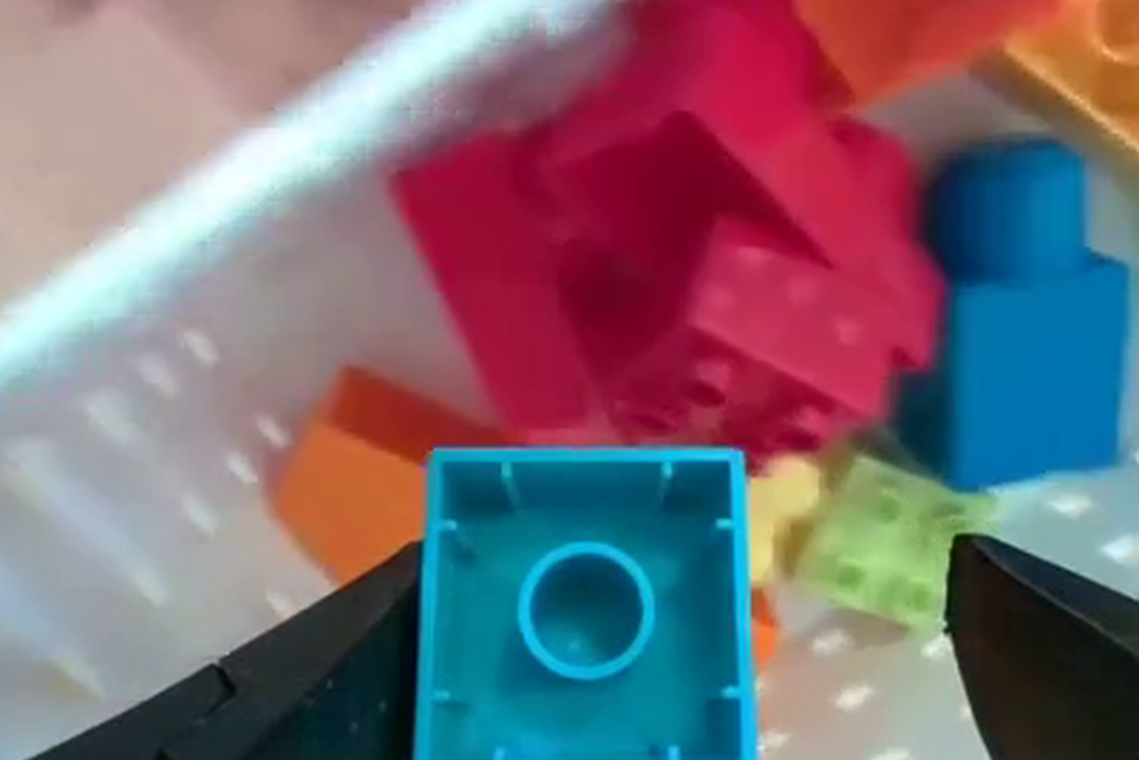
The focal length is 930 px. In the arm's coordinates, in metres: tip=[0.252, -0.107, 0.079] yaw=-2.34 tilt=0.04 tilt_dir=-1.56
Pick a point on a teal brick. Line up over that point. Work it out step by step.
Teal brick: at (579, 611)
Going straight down, the gripper lands at: (722, 595)
Offset right in the picture ≈ -0.016 m
Offset up in the picture ≈ 0.004 m
Picture right, in the arm's axes = (cos(yaw), sin(yaw)) = (cos(-2.34), sin(-2.34)) = (-0.696, -0.718)
Picture up, in the arm's axes = (-sin(yaw), cos(yaw)) = (0.718, -0.696)
Move = offset right × picture right + offset up × picture up = -0.016 × (-0.696, -0.718) + 0.004 × (0.718, -0.696) = (0.014, 0.009) m
Goal = tip + move = (0.252, -0.107) + (0.014, 0.009) = (0.266, -0.098) m
Length of the move = √(0.014² + 0.009²) = 0.017 m
Already lined up (within 0.02 m)? 0.017 < 0.02, so yes
